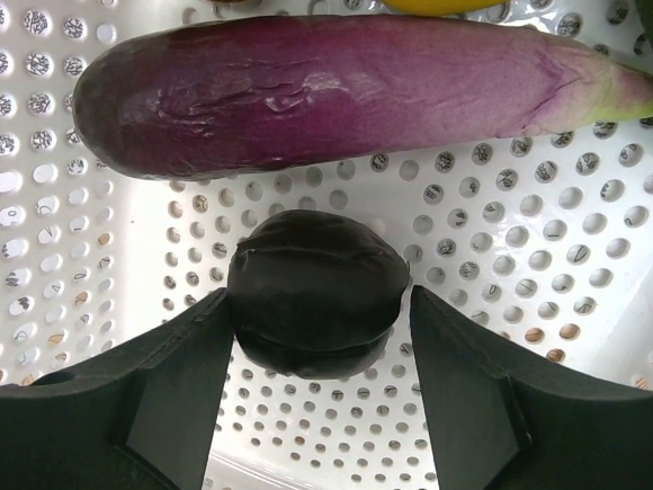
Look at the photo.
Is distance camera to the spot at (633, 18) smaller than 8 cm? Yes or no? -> no
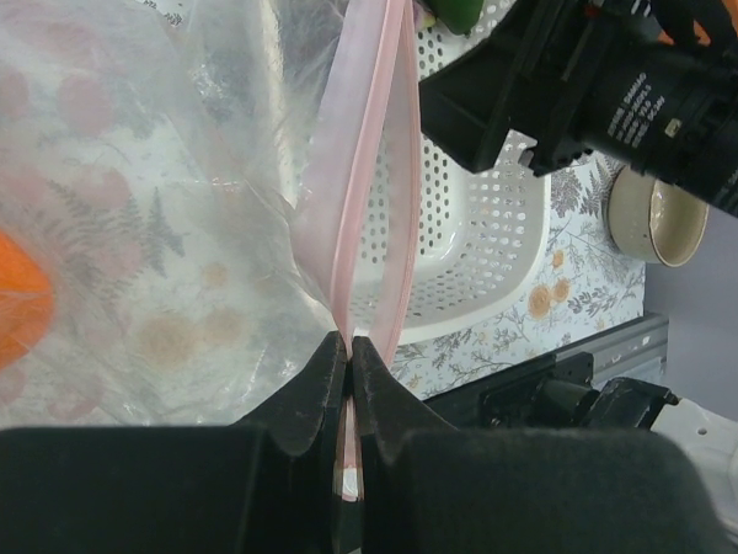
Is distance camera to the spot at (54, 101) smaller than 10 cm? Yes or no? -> no
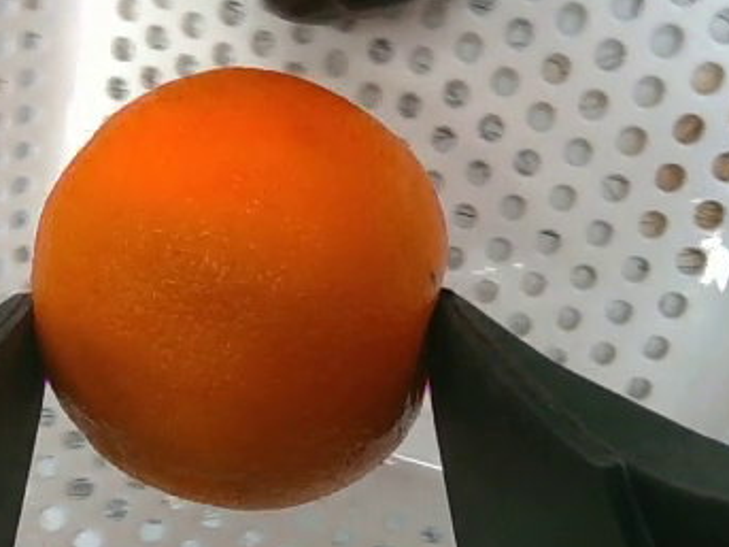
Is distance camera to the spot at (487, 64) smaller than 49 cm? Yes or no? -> yes
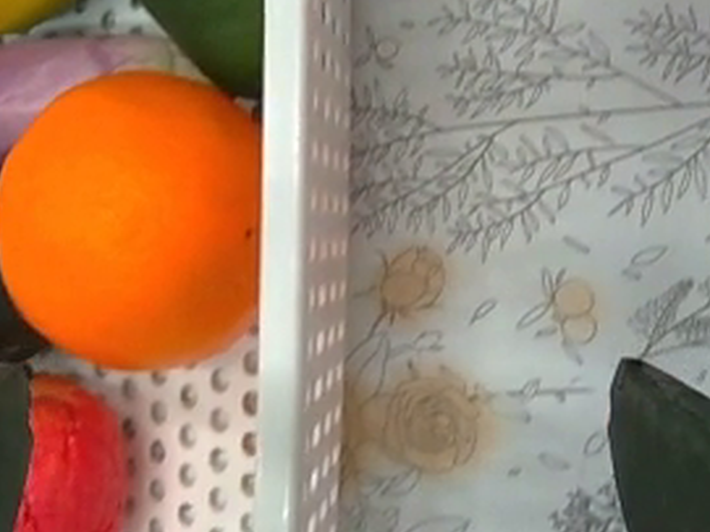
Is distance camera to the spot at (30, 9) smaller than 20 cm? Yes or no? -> no
